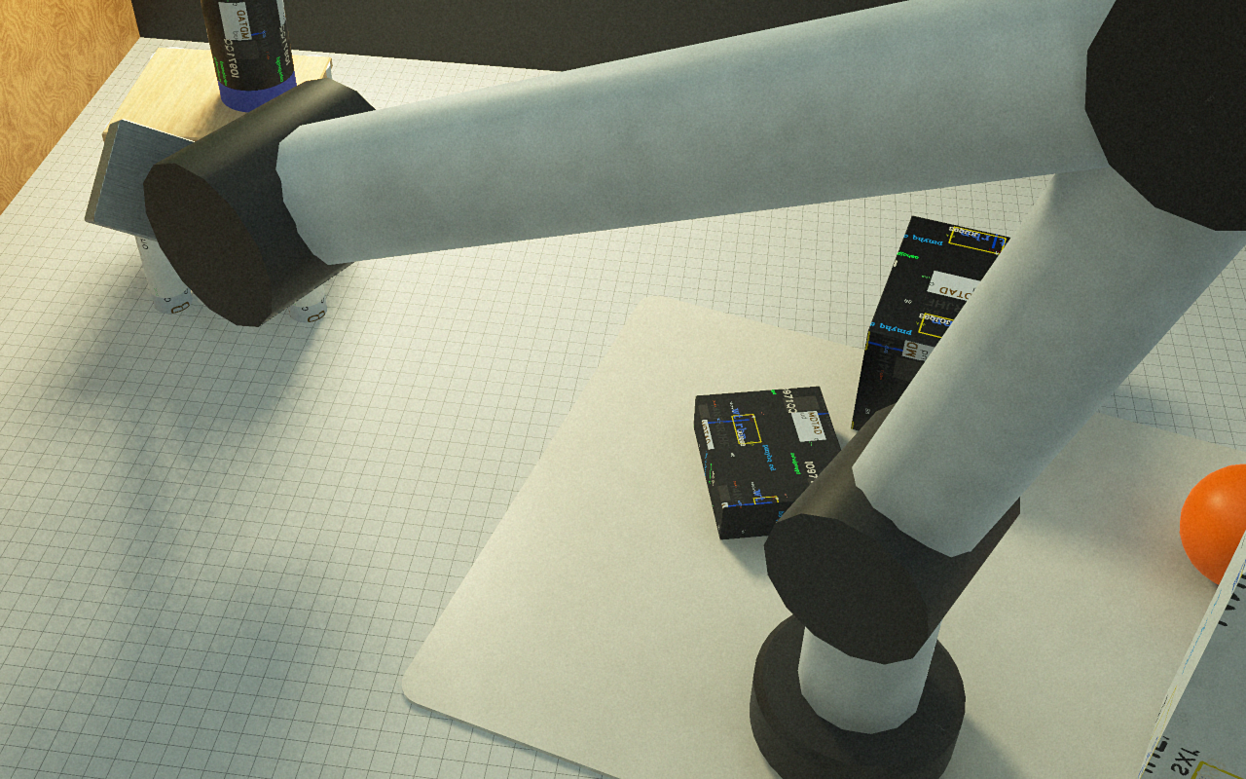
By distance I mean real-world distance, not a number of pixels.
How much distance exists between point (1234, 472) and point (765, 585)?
25.3cm

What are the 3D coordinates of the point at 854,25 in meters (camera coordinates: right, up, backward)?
(0.071, 0.111, -0.423)

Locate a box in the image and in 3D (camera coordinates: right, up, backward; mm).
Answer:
(761, 454), at (78, -36, -780)

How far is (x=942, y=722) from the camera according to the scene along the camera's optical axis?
2.112 feet

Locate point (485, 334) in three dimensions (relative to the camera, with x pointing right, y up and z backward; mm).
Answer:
(-89, 36, -898)

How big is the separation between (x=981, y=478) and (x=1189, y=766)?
22.3cm

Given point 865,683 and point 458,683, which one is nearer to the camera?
point 865,683

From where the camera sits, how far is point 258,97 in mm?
830

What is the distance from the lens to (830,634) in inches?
22.96

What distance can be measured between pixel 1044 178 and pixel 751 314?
0.281 metres

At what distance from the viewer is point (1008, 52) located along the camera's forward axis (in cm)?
39.0

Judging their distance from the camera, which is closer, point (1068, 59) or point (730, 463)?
point (1068, 59)

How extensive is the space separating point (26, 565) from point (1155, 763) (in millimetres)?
585

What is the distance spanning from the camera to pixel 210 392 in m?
0.854

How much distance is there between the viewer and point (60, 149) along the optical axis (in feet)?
3.434

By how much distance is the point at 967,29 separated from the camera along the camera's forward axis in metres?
0.398

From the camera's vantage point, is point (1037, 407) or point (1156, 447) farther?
point (1156, 447)

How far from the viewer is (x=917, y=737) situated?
637 mm
